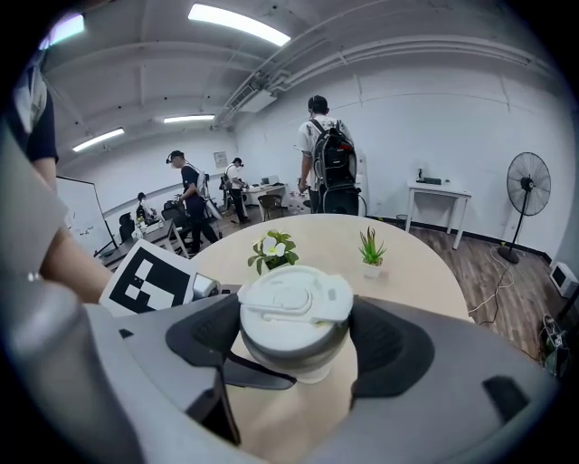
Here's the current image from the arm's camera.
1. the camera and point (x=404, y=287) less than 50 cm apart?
yes
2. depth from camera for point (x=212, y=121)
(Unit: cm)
327.9
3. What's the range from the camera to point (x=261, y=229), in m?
0.763
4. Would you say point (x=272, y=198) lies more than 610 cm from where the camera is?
no
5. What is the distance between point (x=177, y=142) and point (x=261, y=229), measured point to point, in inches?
185.8
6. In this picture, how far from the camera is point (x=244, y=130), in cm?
373.6
